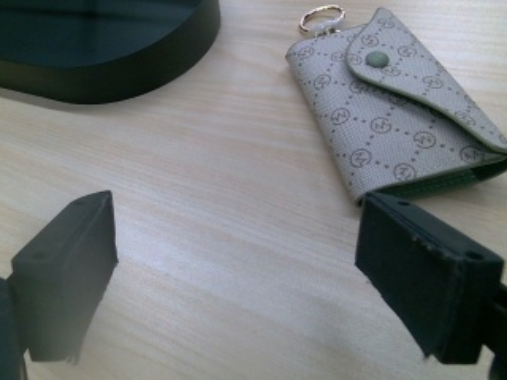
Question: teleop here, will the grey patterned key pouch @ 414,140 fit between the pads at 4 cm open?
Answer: no

